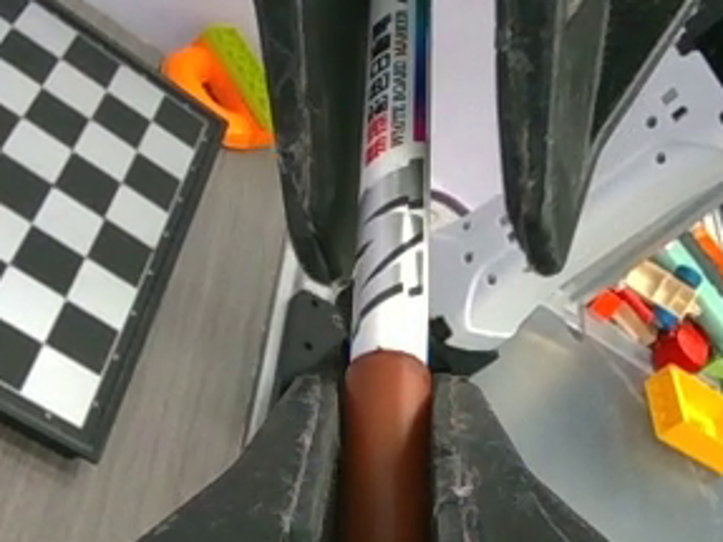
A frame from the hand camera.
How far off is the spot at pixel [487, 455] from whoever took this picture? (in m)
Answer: ~0.106 m
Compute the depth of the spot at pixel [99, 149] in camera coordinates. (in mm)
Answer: ~697 mm
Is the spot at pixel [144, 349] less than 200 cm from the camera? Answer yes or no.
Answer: yes
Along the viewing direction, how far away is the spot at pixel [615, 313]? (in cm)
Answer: ~103.8 cm
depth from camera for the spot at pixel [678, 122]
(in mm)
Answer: ~517 mm
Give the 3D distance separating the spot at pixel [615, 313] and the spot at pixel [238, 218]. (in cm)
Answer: ~42.9 cm
